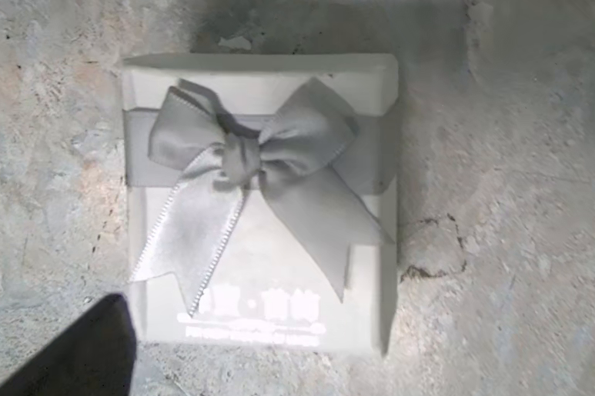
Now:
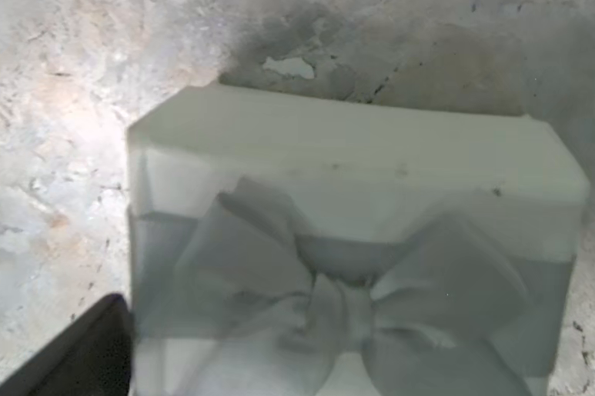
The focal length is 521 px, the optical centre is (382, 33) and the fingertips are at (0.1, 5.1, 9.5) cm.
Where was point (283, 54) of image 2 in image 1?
[231, 35]
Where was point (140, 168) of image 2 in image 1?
[127, 82]
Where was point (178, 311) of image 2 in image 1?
[150, 168]
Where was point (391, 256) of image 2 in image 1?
[272, 119]
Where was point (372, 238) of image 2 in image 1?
[262, 112]
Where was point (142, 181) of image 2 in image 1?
[129, 89]
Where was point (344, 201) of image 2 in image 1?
[244, 89]
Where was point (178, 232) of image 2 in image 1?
[148, 117]
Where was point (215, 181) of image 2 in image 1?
[168, 83]
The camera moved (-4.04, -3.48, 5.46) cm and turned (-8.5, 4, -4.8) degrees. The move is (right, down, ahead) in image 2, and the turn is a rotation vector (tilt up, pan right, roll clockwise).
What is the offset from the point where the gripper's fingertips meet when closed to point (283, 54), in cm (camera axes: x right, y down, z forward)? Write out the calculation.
Match in image 1: (231, 35)
Lens distortion: small
Without the rotation = (231, 35) rotated by (8.5, -4, 4.8) degrees = (192, -58)
Parallax in y = -58 - 54 = -112 px
Pixels from centre = -58 - 33 = -91 px
Depth = (focal length × move down - pixels from centre × move ahead) / parallax = (521 × (-3.48) - (-91) × 5.46) / (-112) = (-1813.08 - (-496.86)) / (-112) = -1316.22 / (-112) = 11.8 cm
Right of the camera = (x - centre x) × depth / focal length = (283 - 382) × 11.8 / 521 = -2.2 cm
Down from the camera = (y - centre y) × depth / focal length = (54 - 33) × 11.8 / 521 = 0.5 cm
From the fingertips = (right, down, depth) - fingertips = (-2.2, 0.5, 11.8) - (0.1, 5.1, 9.5) = (-2.3, -4.6, 2.3) cm
Would the fingertips close on that exact spot? no
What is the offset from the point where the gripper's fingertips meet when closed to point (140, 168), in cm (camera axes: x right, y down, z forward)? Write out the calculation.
Match in image 1: (127, 82)
Lens distortion: small
Without the rotation = (127, 82) rotated by (8.5, -4, 4.8) degrees = (80, -19)
Parallax in y = -19 - 168 = -187 px
Pixels from centre = -19 - 33 = -52 px
Depth = (focal length × move down - pixels from centre × move ahead) / parallax = (521 × (-3.48) - (-52) × 5.46) / (-187) = (-1813.08 - (-283.92)) / (-187) = -1529.16 / (-187) = 8.2 cm
Right of the camera = (x - centre x) × depth / focal length = (140 - 382) × 8.2 / 521 = -3.8 cm
Down from the camera = (y - centre y) × depth / focal length = (168 - 33) × 8.2 / 521 = 2.1 cm
From the fingertips = (right, down, depth) - fingertips = (-3.8, 2.1, 8.2) - (0.1, 5.1, 9.5) = (-3.9, -3.0, -1.3) cm
Would the fingertips close on that exact spot? no
